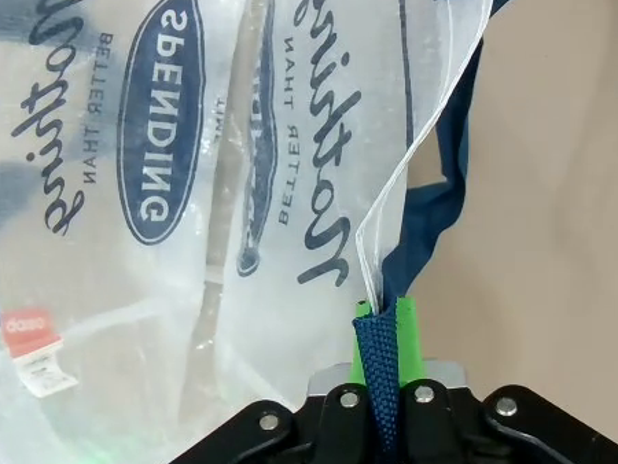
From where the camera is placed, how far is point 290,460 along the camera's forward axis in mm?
94

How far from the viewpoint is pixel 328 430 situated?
3.67 inches

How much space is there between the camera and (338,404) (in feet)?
0.332

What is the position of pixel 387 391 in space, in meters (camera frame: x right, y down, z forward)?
(0.018, 0.036, 0.107)

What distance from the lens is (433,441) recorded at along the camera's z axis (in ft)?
0.283

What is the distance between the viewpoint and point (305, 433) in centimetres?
9.7

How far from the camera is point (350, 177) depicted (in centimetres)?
15.3

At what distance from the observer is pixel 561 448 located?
0.261 feet

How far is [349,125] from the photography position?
0.150 meters

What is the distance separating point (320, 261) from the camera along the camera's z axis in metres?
0.169
